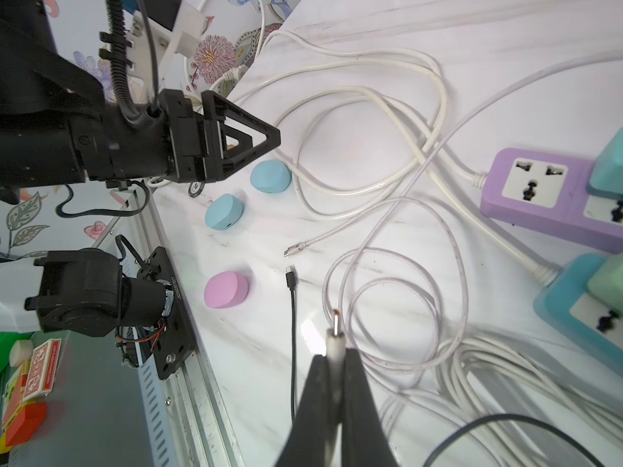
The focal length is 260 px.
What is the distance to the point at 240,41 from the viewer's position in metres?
0.55

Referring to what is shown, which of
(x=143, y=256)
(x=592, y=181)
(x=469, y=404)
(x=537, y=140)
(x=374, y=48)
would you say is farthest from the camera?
(x=143, y=256)

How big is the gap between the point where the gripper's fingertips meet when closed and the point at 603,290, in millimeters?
163

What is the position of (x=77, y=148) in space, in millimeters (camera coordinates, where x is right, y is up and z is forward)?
(-155, 53, 180)

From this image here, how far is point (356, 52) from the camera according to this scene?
365 mm

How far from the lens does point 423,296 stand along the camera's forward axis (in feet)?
0.77

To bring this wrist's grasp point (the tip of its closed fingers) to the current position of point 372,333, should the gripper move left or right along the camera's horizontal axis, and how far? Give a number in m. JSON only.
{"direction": "right", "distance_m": 0.053}

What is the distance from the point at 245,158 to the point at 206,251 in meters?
0.21

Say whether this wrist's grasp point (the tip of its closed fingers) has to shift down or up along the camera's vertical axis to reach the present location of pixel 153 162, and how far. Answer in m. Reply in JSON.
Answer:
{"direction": "up", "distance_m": 0.098}

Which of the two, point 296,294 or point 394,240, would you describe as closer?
point 394,240

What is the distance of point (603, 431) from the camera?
0.510 feet

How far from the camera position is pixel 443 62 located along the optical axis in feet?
0.96

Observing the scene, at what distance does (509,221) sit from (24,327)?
0.48 meters

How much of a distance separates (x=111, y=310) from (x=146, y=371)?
0.405 ft

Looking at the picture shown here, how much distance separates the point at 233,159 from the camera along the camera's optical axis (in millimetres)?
228

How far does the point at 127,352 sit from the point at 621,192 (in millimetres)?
605

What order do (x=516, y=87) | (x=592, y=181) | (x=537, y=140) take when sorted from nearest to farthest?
(x=592, y=181)
(x=537, y=140)
(x=516, y=87)

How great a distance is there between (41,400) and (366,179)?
0.72m

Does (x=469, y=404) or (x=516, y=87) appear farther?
(x=516, y=87)

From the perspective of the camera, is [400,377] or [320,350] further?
[320,350]

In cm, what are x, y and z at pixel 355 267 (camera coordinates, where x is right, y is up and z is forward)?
(4.8, -3.3, 27.8)

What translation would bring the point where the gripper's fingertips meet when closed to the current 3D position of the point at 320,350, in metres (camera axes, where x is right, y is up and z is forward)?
(0.004, -0.065, 0.178)

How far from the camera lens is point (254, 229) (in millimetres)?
377

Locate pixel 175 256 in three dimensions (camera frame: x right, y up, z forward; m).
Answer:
(-0.228, -0.035, 0.456)

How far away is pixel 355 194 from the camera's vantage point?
30.2 centimetres

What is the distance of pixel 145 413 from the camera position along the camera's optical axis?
383 mm

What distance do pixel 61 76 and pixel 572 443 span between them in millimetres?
364
